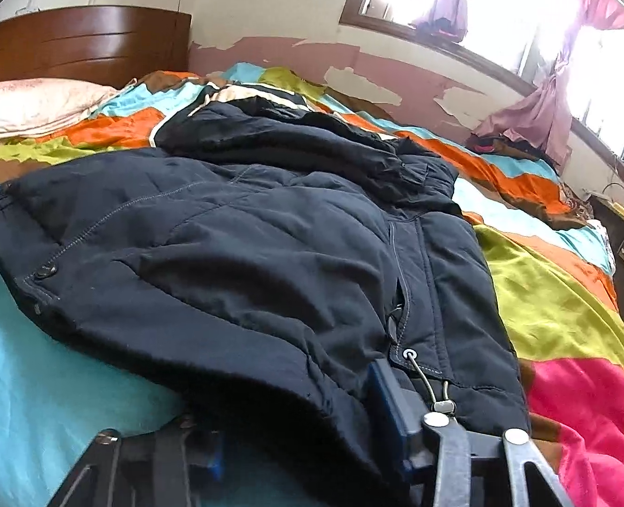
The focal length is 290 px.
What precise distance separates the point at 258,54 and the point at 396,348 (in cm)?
160.6

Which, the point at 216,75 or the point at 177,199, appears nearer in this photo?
the point at 177,199

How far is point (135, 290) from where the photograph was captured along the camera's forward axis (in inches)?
4.26

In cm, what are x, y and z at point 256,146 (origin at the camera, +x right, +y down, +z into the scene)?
(-7.9, -15.6, 38.4)

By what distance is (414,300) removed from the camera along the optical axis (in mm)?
192

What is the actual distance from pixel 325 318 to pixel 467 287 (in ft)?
0.477

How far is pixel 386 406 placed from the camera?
79 mm

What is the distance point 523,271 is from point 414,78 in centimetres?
120.0

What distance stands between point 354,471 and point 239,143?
0.409 m

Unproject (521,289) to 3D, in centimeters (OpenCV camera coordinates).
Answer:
(21.9, 3.0, 23.7)

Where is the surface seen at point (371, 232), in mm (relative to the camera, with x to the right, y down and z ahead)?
(48, -18, 225)

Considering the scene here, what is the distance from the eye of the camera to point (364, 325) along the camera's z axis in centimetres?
14.3

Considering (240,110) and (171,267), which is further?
(240,110)

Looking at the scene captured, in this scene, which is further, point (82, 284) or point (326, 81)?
point (326, 81)

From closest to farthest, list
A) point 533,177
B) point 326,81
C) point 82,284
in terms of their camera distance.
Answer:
point 82,284, point 533,177, point 326,81

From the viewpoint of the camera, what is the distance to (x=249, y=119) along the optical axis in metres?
0.422

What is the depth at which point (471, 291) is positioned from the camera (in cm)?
20.7

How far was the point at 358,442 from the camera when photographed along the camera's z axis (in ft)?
0.267

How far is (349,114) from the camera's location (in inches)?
35.70

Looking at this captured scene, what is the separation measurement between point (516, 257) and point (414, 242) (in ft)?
0.426

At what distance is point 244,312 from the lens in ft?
0.392

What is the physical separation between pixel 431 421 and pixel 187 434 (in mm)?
71

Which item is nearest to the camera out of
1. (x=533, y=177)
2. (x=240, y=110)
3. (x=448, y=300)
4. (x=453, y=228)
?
(x=448, y=300)
